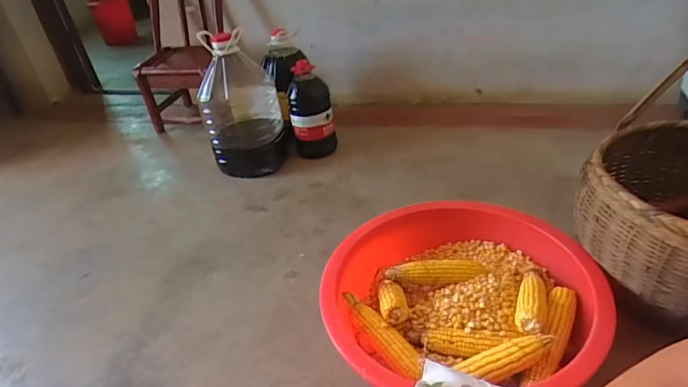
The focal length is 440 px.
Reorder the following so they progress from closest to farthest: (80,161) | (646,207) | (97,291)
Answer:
1. (646,207)
2. (97,291)
3. (80,161)

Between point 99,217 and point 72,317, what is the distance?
414 millimetres

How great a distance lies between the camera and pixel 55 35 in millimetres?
2297

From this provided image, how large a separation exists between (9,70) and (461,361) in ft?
8.421

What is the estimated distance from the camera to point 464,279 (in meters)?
0.912

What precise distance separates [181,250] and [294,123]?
0.566 m

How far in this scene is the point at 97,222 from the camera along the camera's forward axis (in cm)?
138.5

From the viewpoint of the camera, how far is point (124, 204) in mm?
1468

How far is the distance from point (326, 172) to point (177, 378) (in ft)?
2.780

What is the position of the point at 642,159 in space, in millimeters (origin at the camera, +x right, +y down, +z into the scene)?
(662, -75, 979)

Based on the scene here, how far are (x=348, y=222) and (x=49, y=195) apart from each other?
3.836 feet

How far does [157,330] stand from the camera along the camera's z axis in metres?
1.001

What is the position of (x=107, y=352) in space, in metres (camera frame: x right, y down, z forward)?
(-0.523, 0.352, 0.976)

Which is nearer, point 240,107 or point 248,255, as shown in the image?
point 248,255

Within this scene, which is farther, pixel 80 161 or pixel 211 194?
pixel 80 161

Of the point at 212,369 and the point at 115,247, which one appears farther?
the point at 115,247

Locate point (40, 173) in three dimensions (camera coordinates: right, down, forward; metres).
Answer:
(-1.200, -0.077, 1.746)

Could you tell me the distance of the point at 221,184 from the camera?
149.4 cm

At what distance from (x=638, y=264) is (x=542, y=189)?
0.596 meters

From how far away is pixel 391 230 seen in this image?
3.417 ft

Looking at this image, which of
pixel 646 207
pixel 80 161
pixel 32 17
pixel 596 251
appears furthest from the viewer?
pixel 32 17

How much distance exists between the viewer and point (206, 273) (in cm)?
114.3

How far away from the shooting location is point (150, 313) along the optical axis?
104.9 cm
